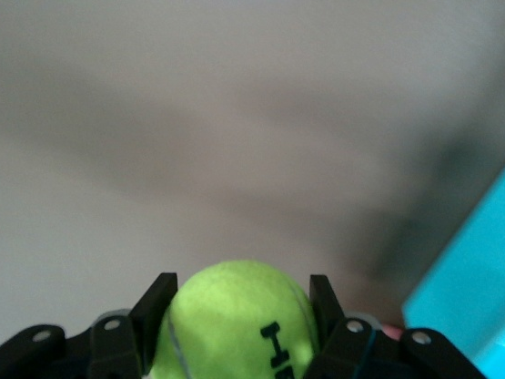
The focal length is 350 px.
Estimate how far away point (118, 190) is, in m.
0.303
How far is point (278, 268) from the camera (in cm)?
32.5
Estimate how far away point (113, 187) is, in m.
0.302
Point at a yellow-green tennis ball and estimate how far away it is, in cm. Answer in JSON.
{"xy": [239, 322], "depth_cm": 12.3}
